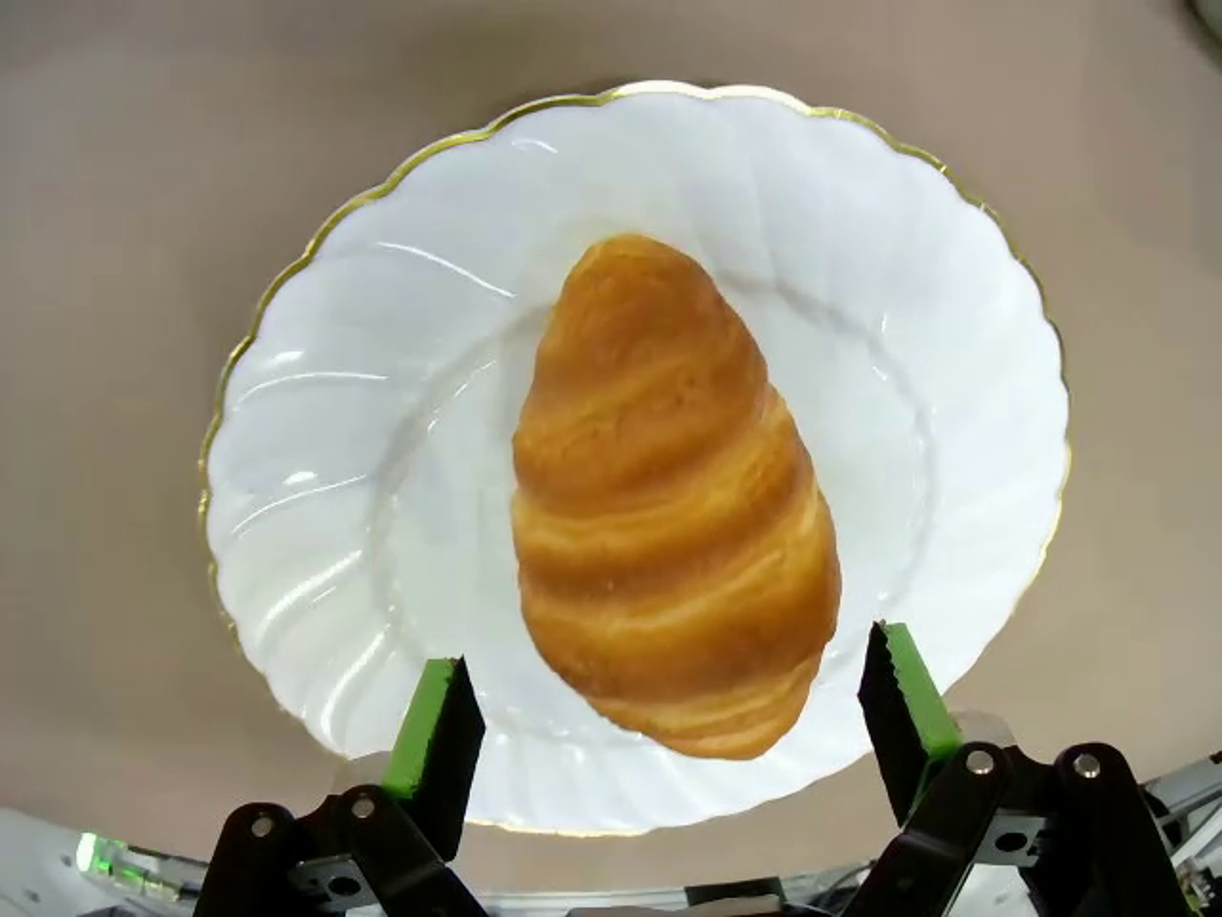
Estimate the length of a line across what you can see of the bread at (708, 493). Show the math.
Actual size ≈ 6.1 cm
Edges: (513, 516), (816, 481)
Apparent size = √((816 - 513)² + (516 - 481)²) = 305 px
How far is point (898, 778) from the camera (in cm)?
10.5
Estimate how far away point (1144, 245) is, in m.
0.147
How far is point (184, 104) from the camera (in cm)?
10.5
